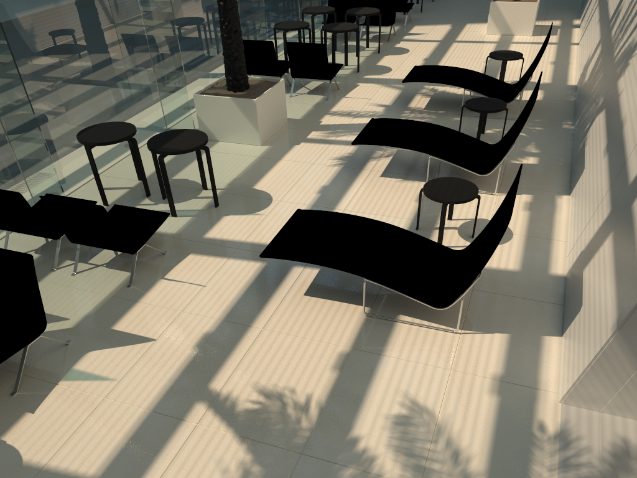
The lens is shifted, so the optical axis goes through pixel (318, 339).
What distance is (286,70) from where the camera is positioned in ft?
31.9

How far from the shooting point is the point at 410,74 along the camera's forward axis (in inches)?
346

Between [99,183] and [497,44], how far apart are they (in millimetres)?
9447

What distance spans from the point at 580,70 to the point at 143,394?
9703 mm

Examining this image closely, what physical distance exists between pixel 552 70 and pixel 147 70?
7.29 m

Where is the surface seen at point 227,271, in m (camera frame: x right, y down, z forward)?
(-0.91, -0.69, 5.45)

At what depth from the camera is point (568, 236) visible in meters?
5.66

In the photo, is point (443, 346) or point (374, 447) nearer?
point (374, 447)

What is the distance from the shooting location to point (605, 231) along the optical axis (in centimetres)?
447

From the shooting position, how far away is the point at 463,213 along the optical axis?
6161 millimetres

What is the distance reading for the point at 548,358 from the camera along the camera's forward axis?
4337mm

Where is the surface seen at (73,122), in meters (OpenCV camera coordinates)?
(-3.05, -2.70, 6.74)

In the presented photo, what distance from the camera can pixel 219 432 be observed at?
3892 millimetres

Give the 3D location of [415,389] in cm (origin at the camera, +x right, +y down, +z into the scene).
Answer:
(74, 38, 414)

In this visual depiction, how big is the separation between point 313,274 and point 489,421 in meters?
2.30

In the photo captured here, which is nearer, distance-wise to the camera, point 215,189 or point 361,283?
point 361,283

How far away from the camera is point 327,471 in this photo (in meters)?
3.61

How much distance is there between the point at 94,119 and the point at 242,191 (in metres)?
2.22

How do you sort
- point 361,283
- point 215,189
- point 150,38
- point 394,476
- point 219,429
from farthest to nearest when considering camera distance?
point 150,38, point 215,189, point 361,283, point 219,429, point 394,476

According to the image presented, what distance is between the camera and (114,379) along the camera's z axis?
434cm

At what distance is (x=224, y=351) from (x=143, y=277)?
1.50m

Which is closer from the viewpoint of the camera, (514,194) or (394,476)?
(394,476)

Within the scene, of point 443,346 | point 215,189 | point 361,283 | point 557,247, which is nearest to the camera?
point 443,346
